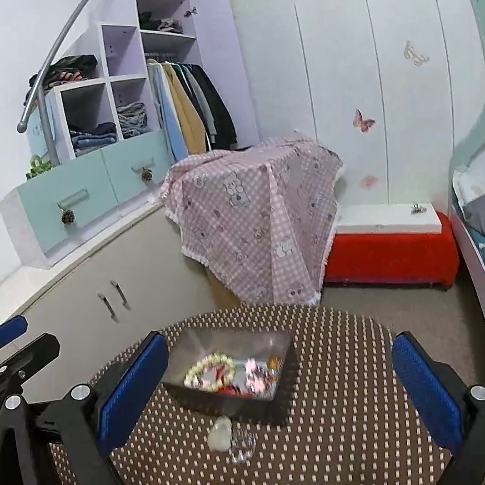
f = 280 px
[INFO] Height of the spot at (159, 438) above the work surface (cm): 0.0
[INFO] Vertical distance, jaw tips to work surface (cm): 20.4
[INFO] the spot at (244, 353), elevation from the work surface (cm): 2.1
